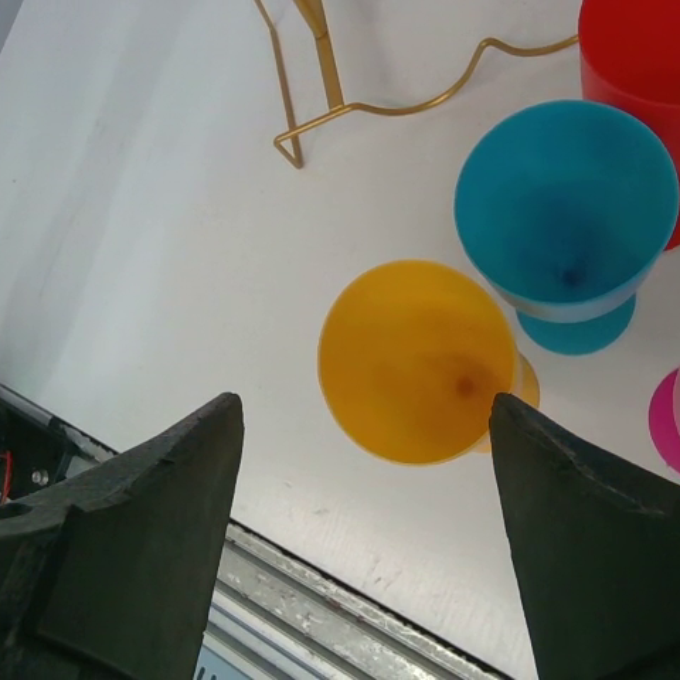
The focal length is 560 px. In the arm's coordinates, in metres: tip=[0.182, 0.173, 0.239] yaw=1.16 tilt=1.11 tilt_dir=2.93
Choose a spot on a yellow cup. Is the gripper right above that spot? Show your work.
Yellow cup: pixel (418, 353)
Spot straight below the gripper: (493, 425)
Offset right in the image ≈ -0.023 m
Offset up in the image ≈ 0.035 m
Image right, in the arm's axes = (cos(yaw), sin(yaw)) = (cos(1.16), sin(1.16)) = (0.399, 0.917)
Image up, in the arm's axes = (-sin(yaw), cos(yaw)) = (-0.917, 0.399)
Move = offset right * image right + offset up * image up = -0.023 * (0.399, 0.917) + 0.035 * (-0.917, 0.399) = (-0.041, -0.007) m
Goal = tip + move = (0.182, 0.173) + (-0.041, -0.007) = (0.141, 0.166) m
Distance to move = sqrt((-0.041)^2 + (-0.007)^2) = 0.042 m
Lined up (within 0.02 m)? 0.042 >= 0.02, so no
